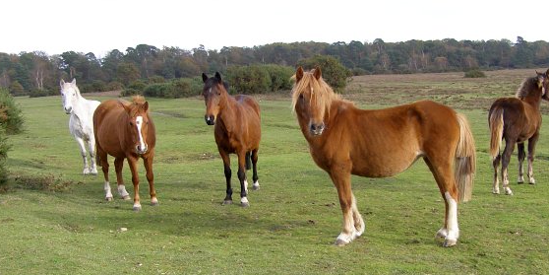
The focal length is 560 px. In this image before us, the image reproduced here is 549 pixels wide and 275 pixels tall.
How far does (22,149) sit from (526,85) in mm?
15832

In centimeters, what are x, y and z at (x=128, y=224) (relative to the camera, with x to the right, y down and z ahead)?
(-222, 132, 864)

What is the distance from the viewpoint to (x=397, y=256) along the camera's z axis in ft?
21.7

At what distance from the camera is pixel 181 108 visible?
113ft

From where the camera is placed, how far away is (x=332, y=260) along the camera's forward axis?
648 cm

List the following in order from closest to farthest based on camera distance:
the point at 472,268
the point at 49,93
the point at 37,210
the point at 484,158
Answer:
the point at 472,268 < the point at 37,210 < the point at 484,158 < the point at 49,93

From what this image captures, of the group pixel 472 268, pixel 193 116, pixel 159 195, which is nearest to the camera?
pixel 472 268

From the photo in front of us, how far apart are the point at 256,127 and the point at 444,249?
509 centimetres

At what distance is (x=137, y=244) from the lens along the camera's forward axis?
7.22m

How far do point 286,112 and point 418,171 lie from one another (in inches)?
707

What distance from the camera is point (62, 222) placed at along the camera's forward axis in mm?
8656

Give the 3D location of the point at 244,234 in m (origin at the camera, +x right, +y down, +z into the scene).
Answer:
(-0.42, 1.35, 7.92)

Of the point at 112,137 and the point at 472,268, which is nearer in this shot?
the point at 472,268

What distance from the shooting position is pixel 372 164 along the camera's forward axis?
7.26 m

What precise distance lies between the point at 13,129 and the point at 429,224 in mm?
13158

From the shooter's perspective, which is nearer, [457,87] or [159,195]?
[159,195]

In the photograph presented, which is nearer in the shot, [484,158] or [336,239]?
[336,239]

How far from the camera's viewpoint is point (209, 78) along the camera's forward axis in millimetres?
9753

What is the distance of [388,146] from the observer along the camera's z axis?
716 centimetres

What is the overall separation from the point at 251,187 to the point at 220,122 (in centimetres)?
219

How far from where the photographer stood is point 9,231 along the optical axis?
7.62 meters

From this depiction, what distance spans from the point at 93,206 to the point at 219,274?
4.80 m

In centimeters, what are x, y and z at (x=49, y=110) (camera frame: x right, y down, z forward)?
(-1464, -173, 3715)
